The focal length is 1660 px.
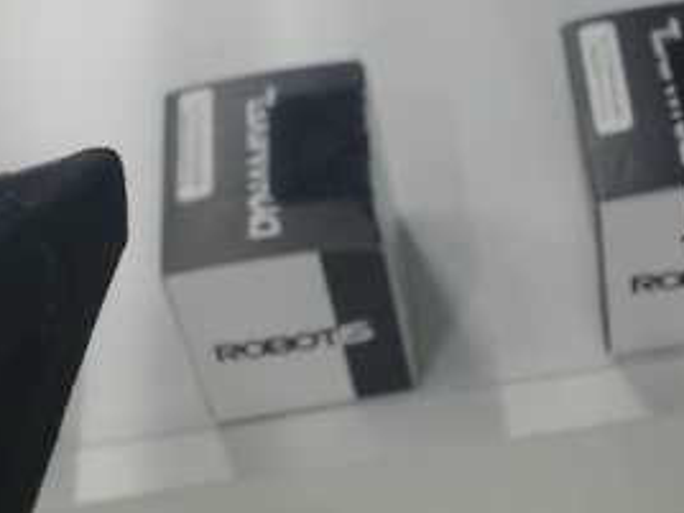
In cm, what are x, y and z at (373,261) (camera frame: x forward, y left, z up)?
(35.3, -0.7, -0.1)

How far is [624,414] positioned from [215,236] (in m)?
0.101

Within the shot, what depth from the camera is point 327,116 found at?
374 mm

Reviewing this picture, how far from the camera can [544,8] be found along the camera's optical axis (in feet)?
1.537

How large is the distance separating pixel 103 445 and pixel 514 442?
0.096m

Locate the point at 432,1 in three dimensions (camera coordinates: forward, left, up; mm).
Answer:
(479, -26, 74)

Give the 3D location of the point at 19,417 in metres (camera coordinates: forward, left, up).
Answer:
(0.144, 0.028, -0.014)

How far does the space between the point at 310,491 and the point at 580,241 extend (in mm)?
91

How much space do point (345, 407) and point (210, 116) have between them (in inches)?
2.92

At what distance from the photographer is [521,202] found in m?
0.421

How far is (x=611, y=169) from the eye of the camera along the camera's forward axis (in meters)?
0.351

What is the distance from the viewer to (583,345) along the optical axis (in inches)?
15.30

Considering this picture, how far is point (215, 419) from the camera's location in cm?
38.7

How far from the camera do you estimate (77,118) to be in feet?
1.548

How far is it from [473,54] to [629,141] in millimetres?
114

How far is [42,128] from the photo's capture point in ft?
1.547

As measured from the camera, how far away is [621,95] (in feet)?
1.193
